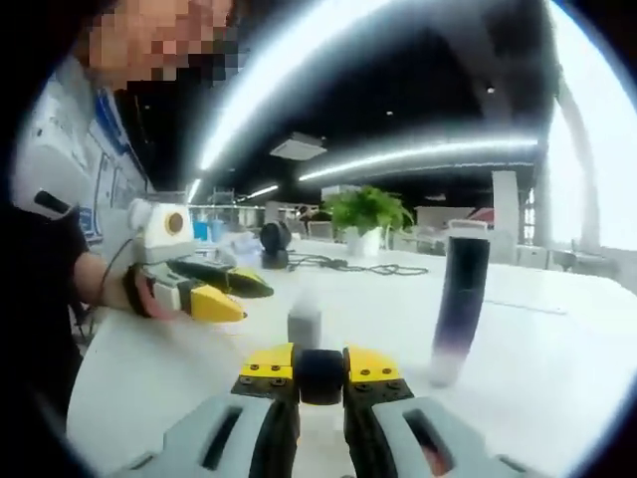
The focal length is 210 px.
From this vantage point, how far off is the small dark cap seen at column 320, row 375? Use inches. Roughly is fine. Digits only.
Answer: 3
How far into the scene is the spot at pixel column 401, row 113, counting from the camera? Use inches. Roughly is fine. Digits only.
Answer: 105
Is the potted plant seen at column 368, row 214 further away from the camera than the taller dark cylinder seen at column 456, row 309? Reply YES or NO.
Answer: YES.
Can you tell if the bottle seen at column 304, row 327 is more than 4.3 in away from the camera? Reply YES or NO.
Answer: YES.
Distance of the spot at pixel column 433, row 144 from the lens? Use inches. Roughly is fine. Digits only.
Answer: 131
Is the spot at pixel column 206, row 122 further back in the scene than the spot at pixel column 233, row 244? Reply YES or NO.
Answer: YES.
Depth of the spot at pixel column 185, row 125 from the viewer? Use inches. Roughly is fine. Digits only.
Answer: 104
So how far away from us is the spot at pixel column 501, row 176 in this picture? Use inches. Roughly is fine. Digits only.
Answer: 140
